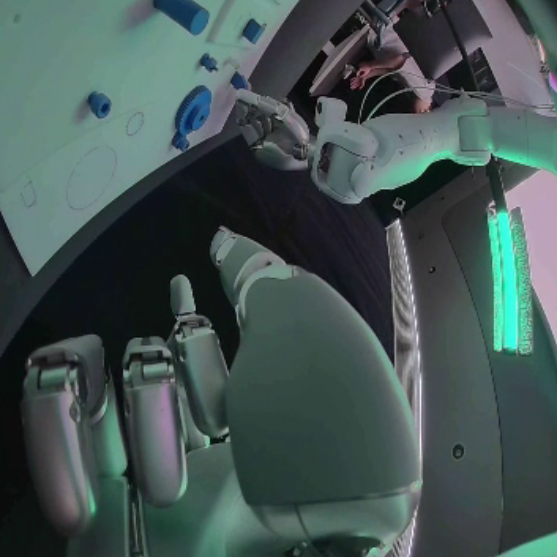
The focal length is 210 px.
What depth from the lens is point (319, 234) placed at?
1.275m

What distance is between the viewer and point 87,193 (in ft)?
0.520

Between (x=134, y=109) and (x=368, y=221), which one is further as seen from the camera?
(x=368, y=221)

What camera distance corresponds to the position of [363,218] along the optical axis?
2.168 metres

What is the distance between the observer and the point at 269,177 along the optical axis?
1.087 metres

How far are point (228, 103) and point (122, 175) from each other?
0.739 feet

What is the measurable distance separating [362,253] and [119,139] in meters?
1.805

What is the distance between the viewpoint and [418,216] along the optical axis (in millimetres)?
2467

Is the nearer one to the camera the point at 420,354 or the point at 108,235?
the point at 108,235

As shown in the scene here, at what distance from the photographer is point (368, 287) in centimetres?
159.2

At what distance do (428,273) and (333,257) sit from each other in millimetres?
1268

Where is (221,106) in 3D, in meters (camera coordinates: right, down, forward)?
(-0.089, -0.244, 0.324)

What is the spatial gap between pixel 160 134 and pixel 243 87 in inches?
5.87

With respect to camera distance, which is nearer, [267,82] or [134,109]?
[134,109]

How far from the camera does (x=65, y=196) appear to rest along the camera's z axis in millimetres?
128

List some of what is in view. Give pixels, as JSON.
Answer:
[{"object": "board", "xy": [48, 114]}]

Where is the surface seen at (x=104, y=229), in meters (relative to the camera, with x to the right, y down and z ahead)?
(-0.260, -0.071, 0.254)

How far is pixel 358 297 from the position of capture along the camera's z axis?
4.602ft
